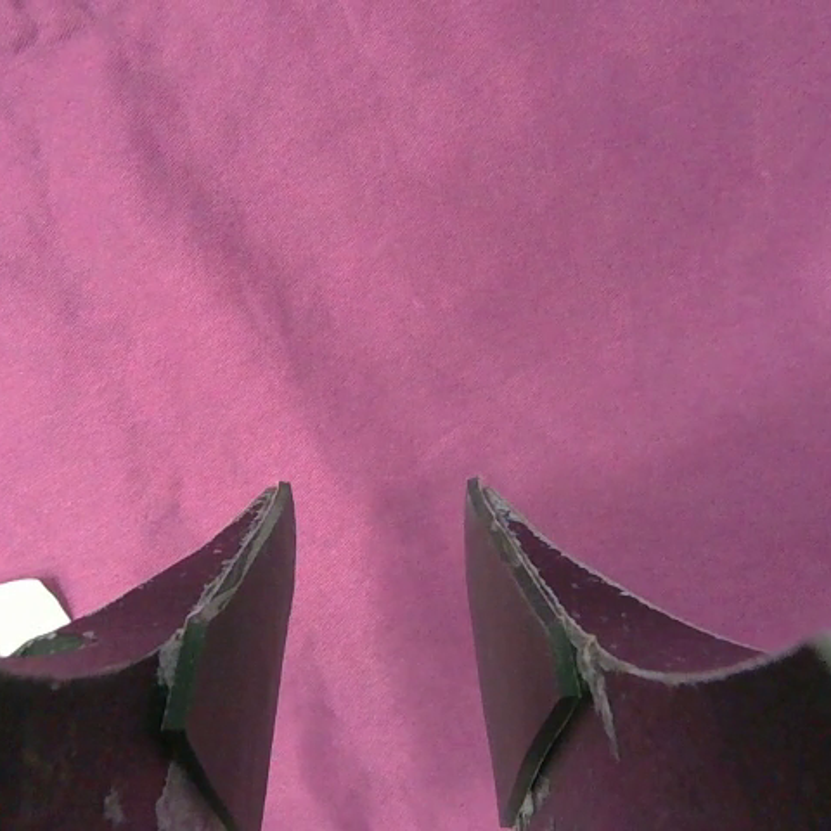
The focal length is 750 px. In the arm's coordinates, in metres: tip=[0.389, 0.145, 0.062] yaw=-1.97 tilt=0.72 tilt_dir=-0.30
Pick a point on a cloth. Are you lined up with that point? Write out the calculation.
Cloth: pixel (127, 258)
Spot straight below the gripper: (395, 449)
Gap right in the image ≈ -0.071 m
Gap up in the image ≈ 0.050 m
Image right, in the arm's axes = (cos(yaw), sin(yaw)) = (cos(-1.97), sin(-1.97)) = (-0.389, -0.921)
Image up, in the arm's axes = (-sin(yaw), cos(yaw)) = (0.921, -0.389)
Move = gap right × image right + gap up × image up = -0.071 × (-0.389, -0.921) + 0.050 × (0.921, -0.389) = (0.074, 0.046) m
New position = tip + move = (0.389, 0.145) + (0.074, 0.046) = (0.463, 0.191) m
Length of the move = √(0.074² + 0.046²) = 0.087 m
Lined up (within 0.02 m)? 0.087 ≥ 0.02, so no
